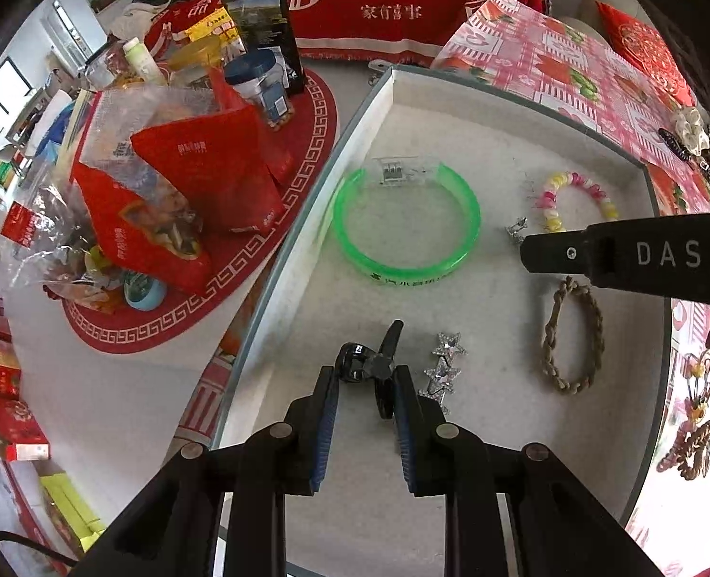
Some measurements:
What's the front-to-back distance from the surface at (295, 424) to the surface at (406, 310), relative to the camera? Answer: About 2.3 inches
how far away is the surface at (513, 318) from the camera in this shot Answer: About 5.2 inches
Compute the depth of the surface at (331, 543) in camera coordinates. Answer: About 4.2 inches
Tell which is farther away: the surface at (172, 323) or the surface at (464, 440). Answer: The surface at (172, 323)
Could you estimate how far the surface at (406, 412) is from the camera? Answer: About 3.4 inches
